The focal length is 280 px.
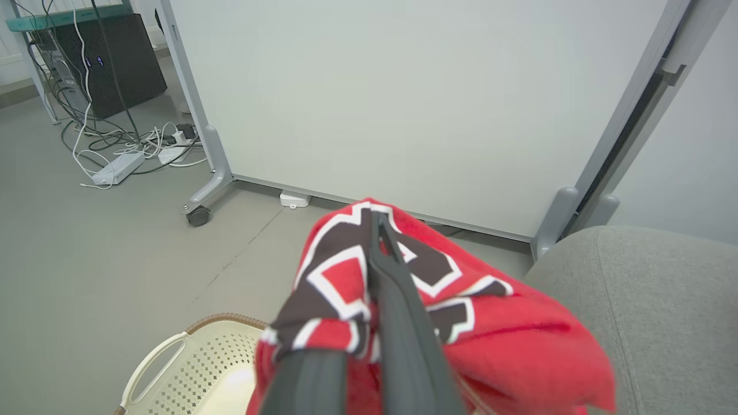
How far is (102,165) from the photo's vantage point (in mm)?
1123

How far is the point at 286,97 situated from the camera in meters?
0.689

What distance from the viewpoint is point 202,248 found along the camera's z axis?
0.775 metres

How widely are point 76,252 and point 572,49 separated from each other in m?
1.273

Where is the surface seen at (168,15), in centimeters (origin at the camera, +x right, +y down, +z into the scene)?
(-47.7, -45.8, 64.9)

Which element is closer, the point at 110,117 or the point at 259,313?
the point at 259,313

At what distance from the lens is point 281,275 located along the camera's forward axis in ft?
2.327

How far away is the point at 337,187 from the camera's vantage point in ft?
2.687

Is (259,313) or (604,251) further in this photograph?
(259,313)

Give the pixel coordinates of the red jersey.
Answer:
(508,340)

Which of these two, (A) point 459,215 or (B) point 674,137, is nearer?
(B) point 674,137

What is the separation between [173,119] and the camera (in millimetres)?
1543

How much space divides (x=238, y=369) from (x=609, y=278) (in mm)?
597

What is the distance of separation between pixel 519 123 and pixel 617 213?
313 mm

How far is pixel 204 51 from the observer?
683 millimetres

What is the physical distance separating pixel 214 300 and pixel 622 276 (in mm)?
745

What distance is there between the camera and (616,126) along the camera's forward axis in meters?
0.501

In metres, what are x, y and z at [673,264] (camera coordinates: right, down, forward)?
(0.337, 0.065, 0.291)
